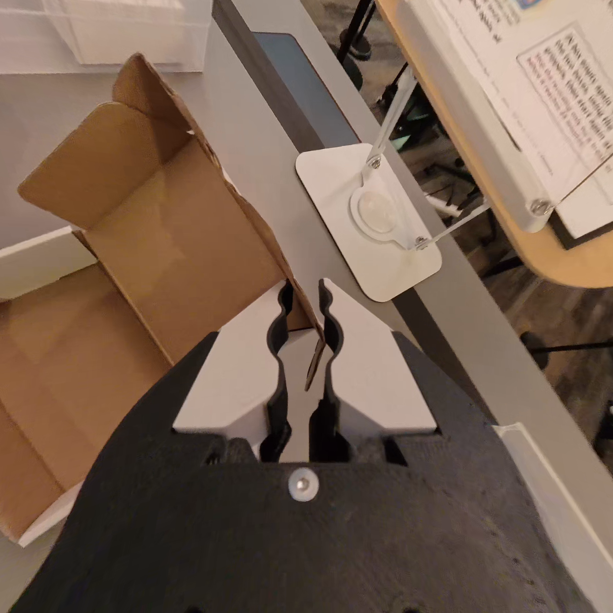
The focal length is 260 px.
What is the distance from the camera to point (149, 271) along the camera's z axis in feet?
0.578

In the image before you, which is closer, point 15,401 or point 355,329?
point 355,329

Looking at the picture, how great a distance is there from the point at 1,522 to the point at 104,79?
382mm

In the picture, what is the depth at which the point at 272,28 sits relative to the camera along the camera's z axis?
1.284 feet

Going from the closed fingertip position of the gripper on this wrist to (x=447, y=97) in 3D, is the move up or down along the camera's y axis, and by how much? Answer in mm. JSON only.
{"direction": "up", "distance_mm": 151}

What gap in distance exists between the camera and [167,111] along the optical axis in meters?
0.140

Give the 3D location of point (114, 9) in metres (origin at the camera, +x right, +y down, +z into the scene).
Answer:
(-0.172, -0.267, 0.231)

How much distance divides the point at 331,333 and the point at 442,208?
1.576 metres

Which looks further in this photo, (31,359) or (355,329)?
(31,359)

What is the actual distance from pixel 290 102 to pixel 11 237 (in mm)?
356

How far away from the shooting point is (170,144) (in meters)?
0.156

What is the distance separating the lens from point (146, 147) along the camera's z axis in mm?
151

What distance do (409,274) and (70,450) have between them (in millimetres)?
389

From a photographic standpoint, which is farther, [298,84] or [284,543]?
[298,84]

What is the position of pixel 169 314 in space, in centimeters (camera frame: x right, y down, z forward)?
(-9.4, 0.5, 17.6)

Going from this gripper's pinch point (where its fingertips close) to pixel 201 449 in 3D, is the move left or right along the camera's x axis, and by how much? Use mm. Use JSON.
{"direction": "left", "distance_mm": 24}

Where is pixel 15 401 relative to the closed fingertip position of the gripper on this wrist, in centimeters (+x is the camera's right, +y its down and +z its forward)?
(-20.5, 8.2, 2.8)

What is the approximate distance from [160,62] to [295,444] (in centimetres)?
43.7

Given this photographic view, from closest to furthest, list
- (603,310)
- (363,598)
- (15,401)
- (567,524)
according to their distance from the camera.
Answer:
(363,598) → (15,401) → (567,524) → (603,310)

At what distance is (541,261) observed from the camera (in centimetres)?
20.0

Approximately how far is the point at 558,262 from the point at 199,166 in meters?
0.269

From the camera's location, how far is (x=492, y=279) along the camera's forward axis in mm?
1713

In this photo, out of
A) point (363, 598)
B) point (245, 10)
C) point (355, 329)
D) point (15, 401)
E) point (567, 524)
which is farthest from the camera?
point (245, 10)

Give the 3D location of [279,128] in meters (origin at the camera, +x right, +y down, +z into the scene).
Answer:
(-0.037, -0.239, 0.345)

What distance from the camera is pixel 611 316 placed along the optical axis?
220.6cm

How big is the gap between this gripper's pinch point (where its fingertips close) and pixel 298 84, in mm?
389

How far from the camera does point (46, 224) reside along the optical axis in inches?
8.57
